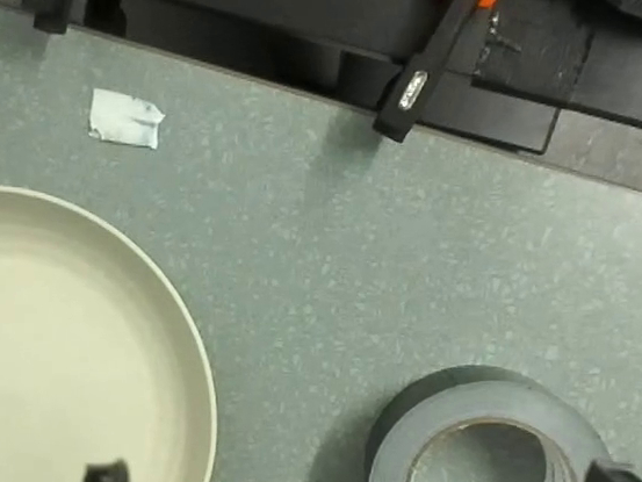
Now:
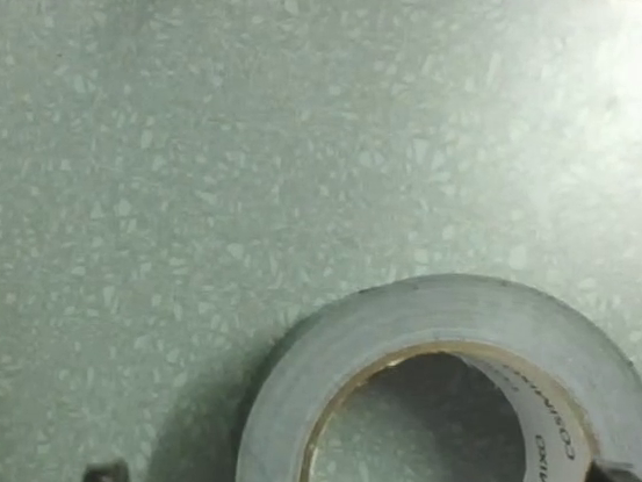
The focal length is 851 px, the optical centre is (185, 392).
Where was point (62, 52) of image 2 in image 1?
[277, 215]
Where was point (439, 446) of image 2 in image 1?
[492, 462]
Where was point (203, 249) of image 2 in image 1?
[356, 336]
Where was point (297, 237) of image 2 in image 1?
[414, 332]
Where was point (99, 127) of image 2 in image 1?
[297, 260]
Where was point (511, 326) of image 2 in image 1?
[531, 411]
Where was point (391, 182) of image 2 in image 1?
[475, 303]
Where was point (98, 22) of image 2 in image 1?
[300, 197]
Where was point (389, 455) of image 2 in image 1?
[461, 466]
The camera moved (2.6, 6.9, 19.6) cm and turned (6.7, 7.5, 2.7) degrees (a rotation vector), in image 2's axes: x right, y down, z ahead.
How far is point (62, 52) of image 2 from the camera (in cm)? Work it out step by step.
Match in image 1: (277, 215)
Lens distortion: small
With the camera's turn undone = (277, 215) rotated by (-6.7, -7.5, -2.7) degrees = (159, 316)
Disparity in y = 316 - 52 = 264 px
Pixels from centre = 316 - 392 = -76 px
Depth = (focal length * move down - pixels from centre * move ahead) / disparity = (851 * 6.9 - (-76) * 19.6) / 264 = (5871.9 - (-1489.6)) / 264 = 7361.5 / 264 = 27.9 cm
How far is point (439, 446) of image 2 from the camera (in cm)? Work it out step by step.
Match in image 1: (492, 462)
Lens distortion: small
With the camera's turn undone = (492, 462) rotated by (-6.7, -7.5, -2.7) degrees = (380, 547)
Disparity in y = 547 - 446 = 101 px
Pixels from centre = 547 - 392 = 155 px
Depth = (focal length * move down - pixels from centre * move ahead) / disparity = (851 * 6.9 - 155 * 19.6) / 101 = (5871.9 - 3038) / 101 = 2833.9 / 101 = 28.1 cm
